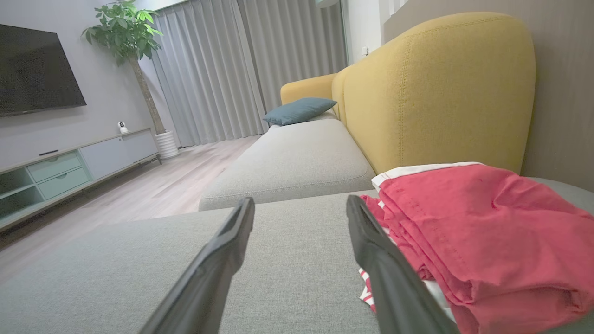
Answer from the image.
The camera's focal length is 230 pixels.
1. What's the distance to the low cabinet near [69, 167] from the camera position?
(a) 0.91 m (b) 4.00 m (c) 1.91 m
c
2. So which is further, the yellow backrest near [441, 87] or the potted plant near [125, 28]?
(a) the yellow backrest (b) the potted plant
b
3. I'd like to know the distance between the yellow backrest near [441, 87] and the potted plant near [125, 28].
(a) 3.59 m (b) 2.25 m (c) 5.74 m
a
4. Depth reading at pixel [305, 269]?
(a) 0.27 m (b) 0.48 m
a
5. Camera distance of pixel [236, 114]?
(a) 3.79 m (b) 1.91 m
a
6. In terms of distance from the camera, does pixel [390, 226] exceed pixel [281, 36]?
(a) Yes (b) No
b
